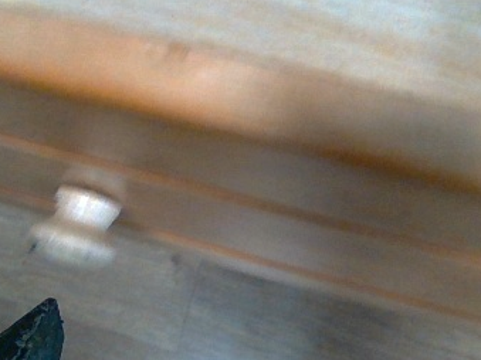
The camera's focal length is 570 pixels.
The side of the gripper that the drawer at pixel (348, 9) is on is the right.
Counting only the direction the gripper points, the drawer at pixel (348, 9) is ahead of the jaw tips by 6 inches.
